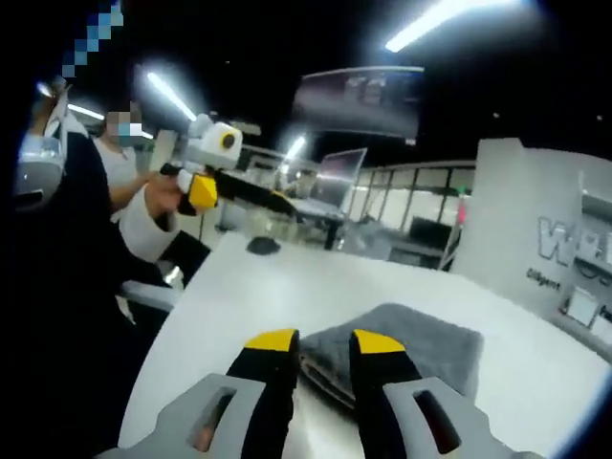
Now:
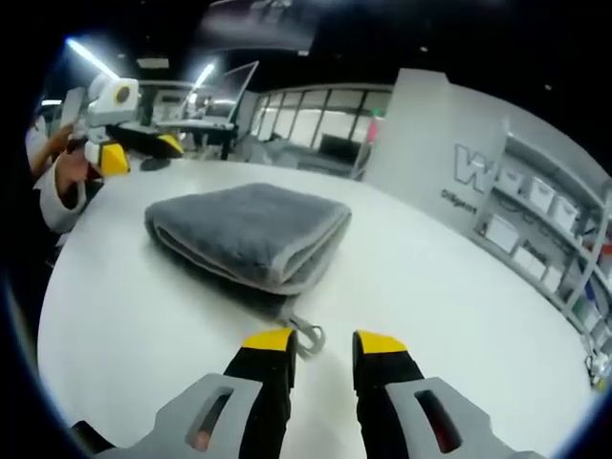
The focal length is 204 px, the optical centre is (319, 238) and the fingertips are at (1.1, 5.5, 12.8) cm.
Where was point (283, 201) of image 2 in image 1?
[426, 332]
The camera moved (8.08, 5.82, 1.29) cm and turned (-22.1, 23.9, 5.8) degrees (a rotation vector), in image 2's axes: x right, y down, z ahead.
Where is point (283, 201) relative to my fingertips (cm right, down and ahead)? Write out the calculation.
Same point in image 1: (426, 332)
Lens distortion: too large to triangulate
Estimated depth ~ 23.2 cm
Right of the camera = (x - centre x) * depth / focal length = (283 - 319) * 23.2 / 204 = -4.1 cm
Down from the camera = (y - centre y) * depth / focal length = (201 - 238) * 23.2 / 204 = -4.2 cm
From the fingertips = (right, down, depth) - fingertips = (-4.1, -4.2, 23.2) - (1.1, 5.5, 12.8) = (-5.2, -9.7, 10.4) cm
Between the fingers? no
